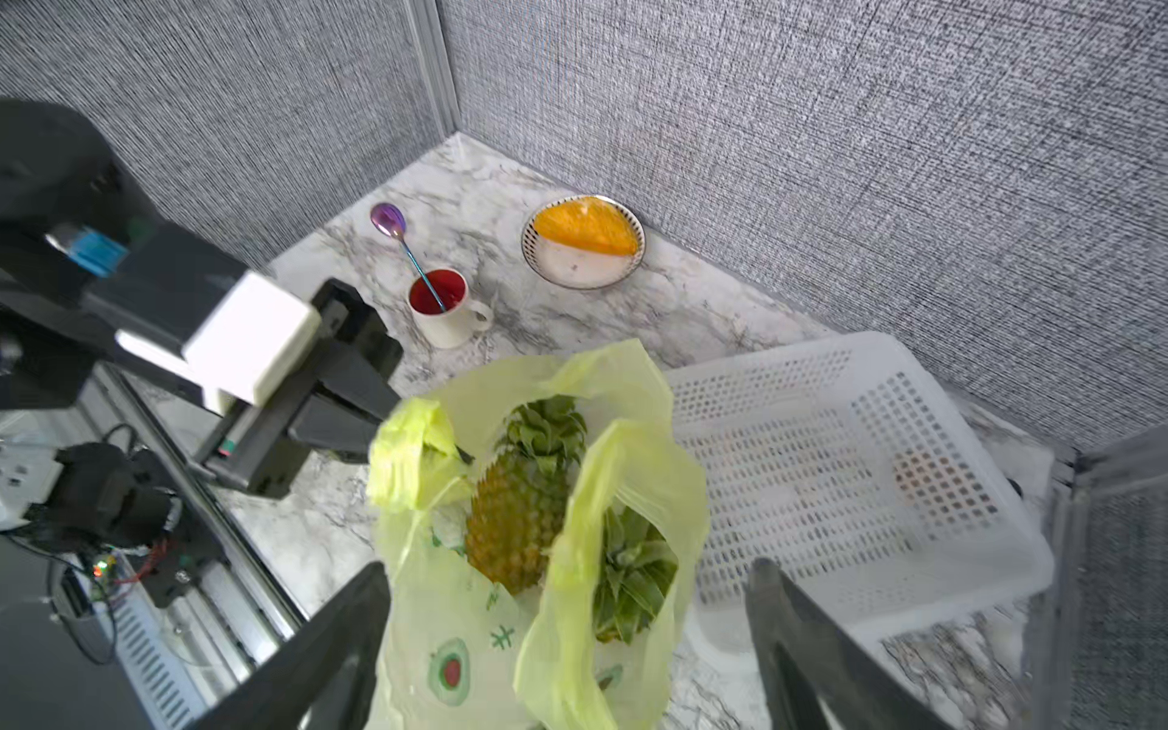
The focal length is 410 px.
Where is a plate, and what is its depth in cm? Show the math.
Location: (569, 267)
Endpoints: (521, 242), (645, 242)
Apparent size = 645 − 521 = 124 px
Real size ≈ 20.9 cm
Distance = focal length × real size / apparent size = 410 × 20.9 / 124 = 69.1 cm
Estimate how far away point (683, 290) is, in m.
0.68
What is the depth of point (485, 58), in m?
0.77
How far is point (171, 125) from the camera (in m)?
0.57
